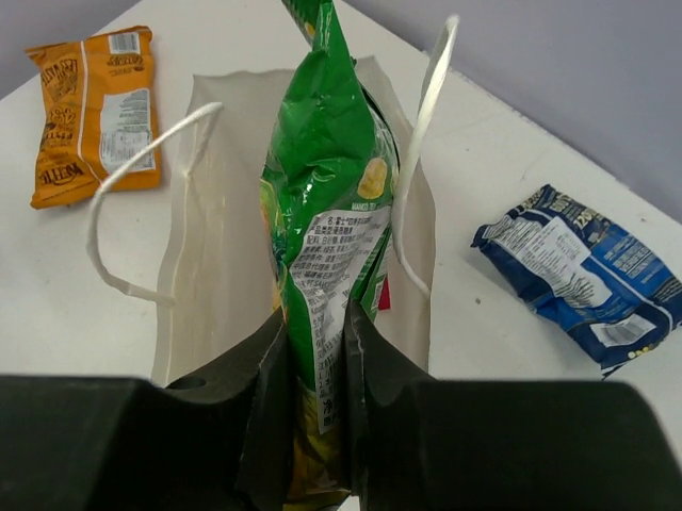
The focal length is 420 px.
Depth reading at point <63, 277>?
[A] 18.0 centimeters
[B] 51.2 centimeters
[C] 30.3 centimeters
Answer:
B
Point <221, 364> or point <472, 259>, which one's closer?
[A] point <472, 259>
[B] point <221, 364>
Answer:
B
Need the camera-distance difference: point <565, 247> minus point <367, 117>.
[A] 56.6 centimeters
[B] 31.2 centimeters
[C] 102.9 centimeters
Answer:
B
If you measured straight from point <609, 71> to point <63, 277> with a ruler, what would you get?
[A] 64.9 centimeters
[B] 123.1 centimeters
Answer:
A
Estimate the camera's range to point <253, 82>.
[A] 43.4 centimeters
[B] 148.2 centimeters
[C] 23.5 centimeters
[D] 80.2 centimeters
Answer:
C
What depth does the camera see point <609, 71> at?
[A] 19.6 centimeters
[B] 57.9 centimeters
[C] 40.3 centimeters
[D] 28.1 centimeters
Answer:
C
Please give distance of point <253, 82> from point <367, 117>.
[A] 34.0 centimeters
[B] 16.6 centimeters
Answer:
B
